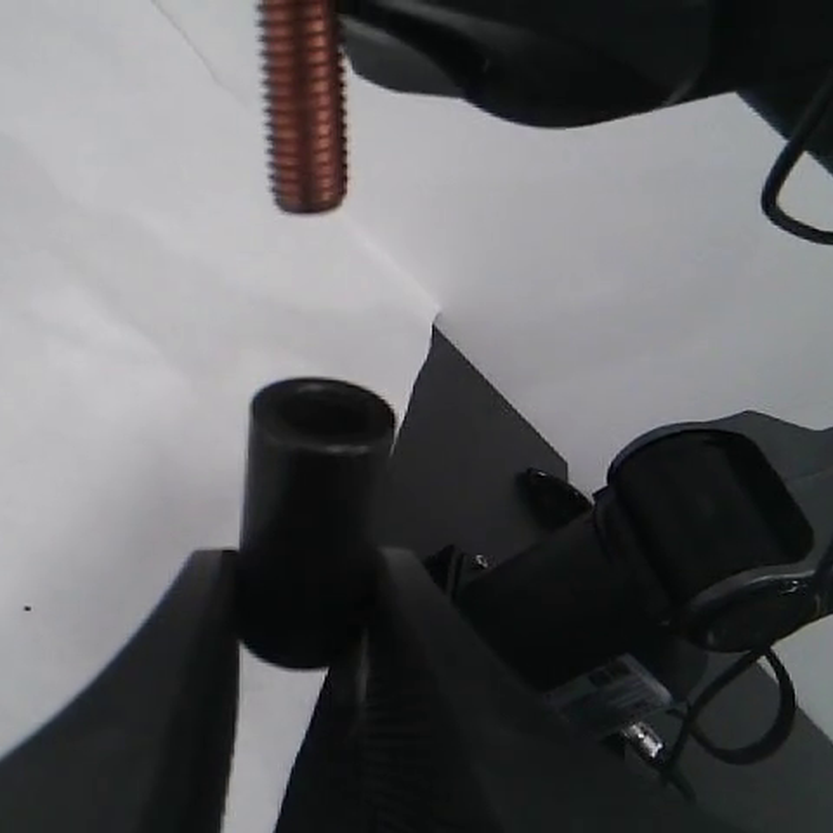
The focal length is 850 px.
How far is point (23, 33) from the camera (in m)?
0.517
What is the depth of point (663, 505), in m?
0.349
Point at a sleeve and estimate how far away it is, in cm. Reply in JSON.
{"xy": [311, 521], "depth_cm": 10.0}
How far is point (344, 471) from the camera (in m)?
0.098
